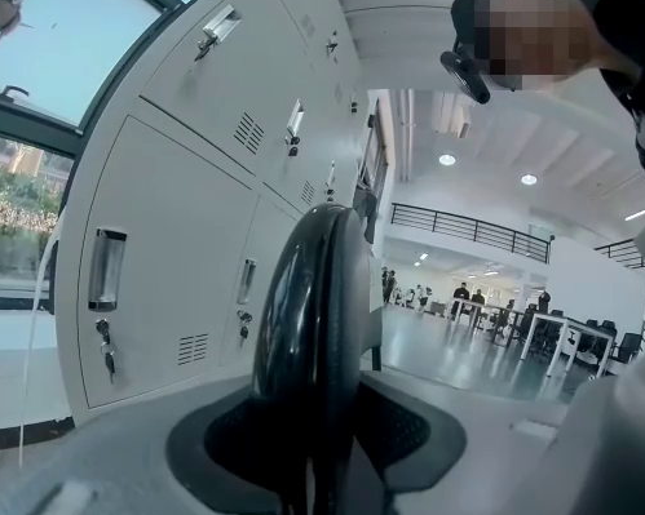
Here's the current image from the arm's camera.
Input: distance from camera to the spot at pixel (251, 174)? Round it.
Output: It's about 38 cm away.
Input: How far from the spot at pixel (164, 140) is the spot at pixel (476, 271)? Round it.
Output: 817 cm
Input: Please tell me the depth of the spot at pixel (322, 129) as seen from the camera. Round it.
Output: 60 cm, roughly.
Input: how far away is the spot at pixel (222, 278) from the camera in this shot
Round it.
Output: Its depth is about 36 cm.
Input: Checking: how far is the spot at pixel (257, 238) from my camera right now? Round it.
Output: Around 44 cm.
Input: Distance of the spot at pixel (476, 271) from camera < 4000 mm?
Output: no
